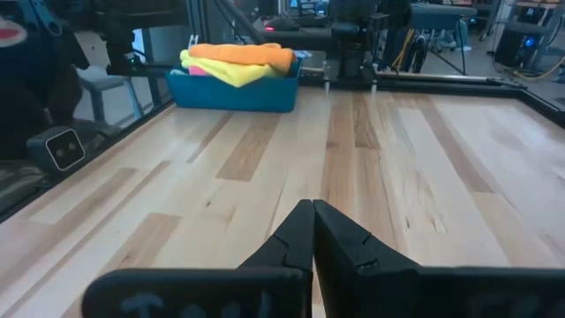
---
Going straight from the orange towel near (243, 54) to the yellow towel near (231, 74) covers 58 mm.
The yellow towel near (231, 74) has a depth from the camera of 495 mm.
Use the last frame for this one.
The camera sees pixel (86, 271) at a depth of 244 mm.
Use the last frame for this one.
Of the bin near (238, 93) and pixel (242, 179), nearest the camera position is pixel (242, 179).
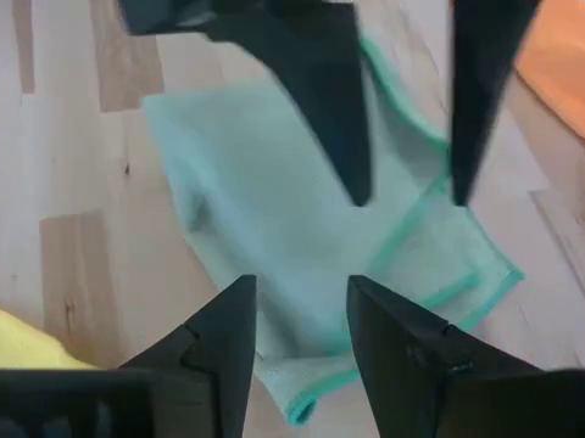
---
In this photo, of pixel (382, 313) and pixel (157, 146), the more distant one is pixel (157, 146).
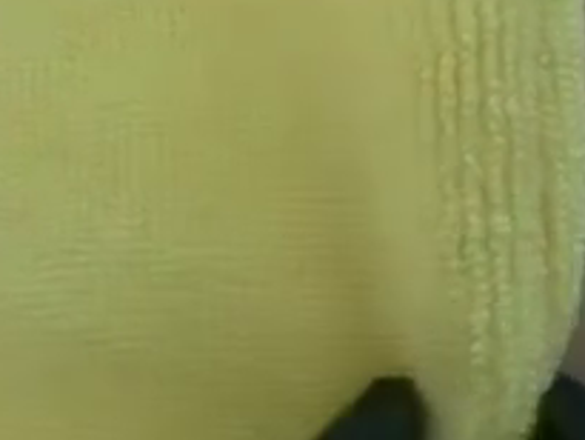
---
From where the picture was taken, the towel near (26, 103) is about 135 mm away.
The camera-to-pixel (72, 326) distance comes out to 128 mm.
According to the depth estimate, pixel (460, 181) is 107 mm from the camera.
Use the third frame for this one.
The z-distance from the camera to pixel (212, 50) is 126 mm.
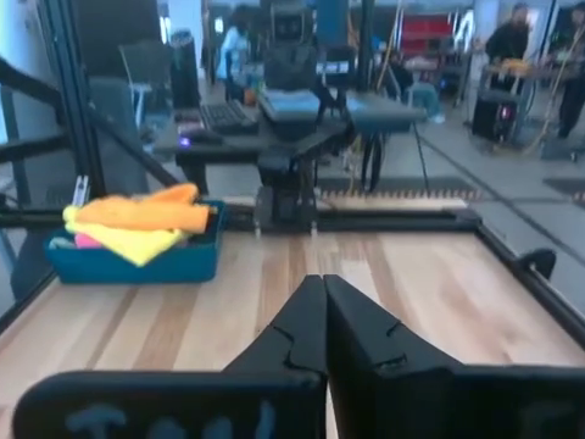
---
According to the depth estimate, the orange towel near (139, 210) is 584 mm from the camera.
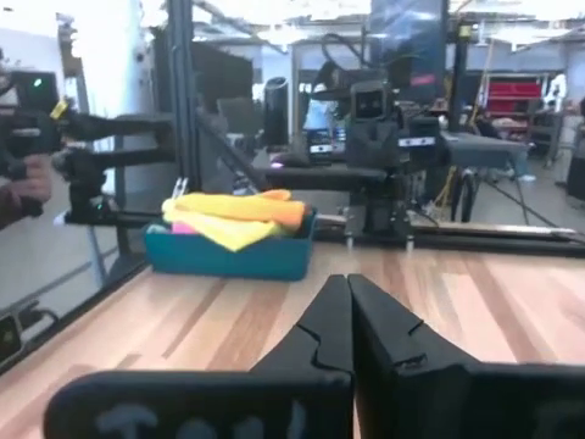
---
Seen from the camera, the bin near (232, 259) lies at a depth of 575 mm.
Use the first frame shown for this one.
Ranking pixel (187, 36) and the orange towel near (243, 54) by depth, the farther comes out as pixel (187, 36).
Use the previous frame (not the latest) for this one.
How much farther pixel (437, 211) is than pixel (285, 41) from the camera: 250 mm.
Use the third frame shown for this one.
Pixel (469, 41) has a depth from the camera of 109 mm.
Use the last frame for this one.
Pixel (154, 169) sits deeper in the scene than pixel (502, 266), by 293 mm.
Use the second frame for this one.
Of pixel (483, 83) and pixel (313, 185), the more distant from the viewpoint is pixel (313, 185).
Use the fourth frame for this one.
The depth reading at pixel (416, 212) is 809 mm.
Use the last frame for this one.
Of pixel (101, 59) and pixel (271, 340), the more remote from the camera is pixel (101, 59).
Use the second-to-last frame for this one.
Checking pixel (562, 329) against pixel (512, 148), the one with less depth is pixel (562, 329).
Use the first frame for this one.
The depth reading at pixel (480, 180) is 361 mm.
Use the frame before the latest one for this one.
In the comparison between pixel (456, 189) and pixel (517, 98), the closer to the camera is pixel (456, 189).
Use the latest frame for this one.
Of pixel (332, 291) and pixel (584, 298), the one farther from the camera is pixel (584, 298).
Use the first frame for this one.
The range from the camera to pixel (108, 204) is 319 mm.
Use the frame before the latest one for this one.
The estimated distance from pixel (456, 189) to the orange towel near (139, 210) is 3256 mm.
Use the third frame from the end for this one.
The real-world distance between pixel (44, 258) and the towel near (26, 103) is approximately 22 mm.
